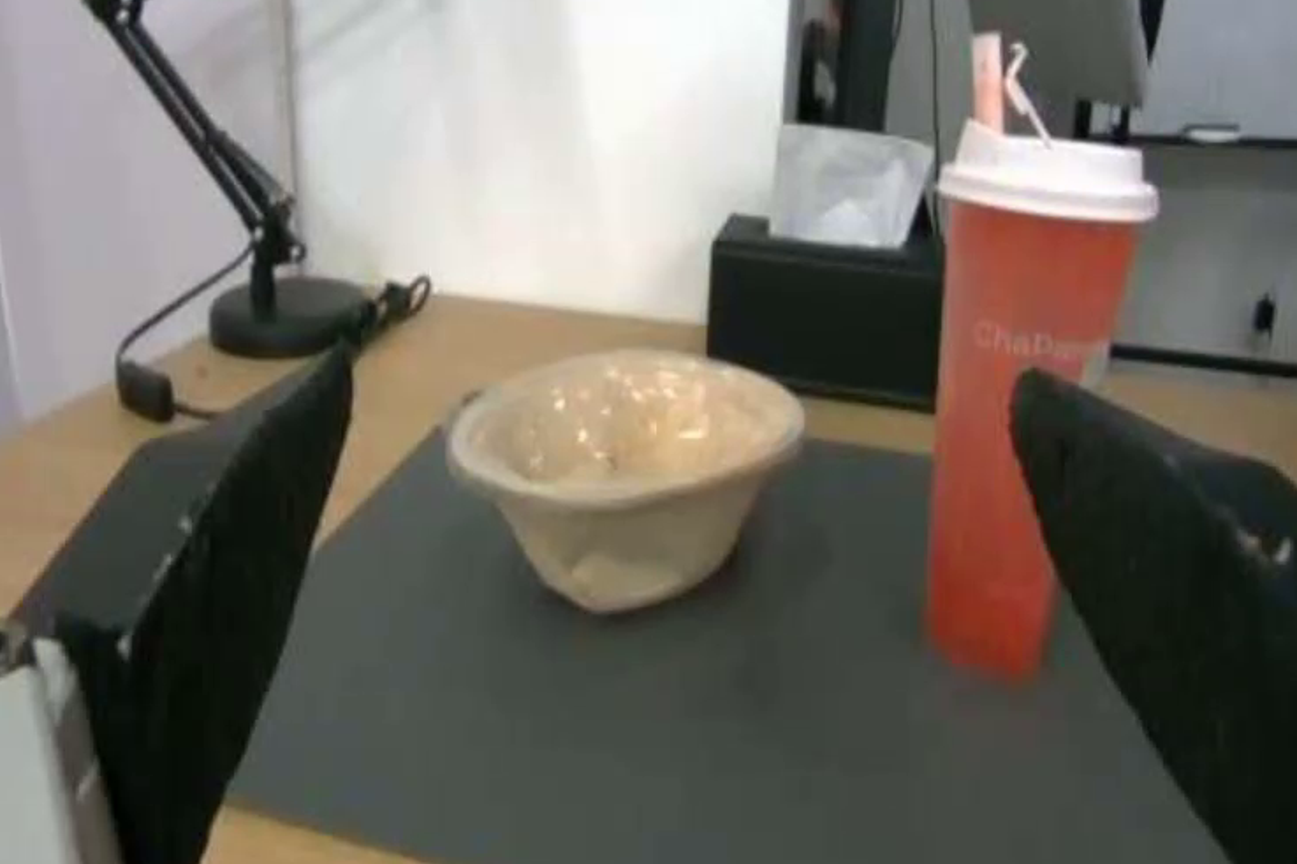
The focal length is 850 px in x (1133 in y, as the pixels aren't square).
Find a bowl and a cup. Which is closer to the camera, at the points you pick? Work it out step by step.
Bowl: pixel (616, 516), depth ≈ 39.4 cm
Cup: pixel (1046, 213), depth ≈ 34.1 cm
Compare the depths: 34.1 < 39.4
Closer: cup
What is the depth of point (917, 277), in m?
0.68
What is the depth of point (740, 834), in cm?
31.9
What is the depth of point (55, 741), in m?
0.07
